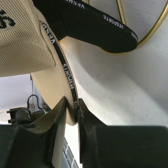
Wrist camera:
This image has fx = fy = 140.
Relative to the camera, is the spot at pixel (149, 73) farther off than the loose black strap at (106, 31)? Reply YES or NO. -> YES
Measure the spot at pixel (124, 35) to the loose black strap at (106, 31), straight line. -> 2.1 centimeters
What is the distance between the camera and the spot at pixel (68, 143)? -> 41.7 centimeters
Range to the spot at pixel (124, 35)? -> 12.7 centimeters
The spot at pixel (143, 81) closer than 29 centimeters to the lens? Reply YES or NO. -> YES
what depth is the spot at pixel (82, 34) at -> 11.5 centimeters
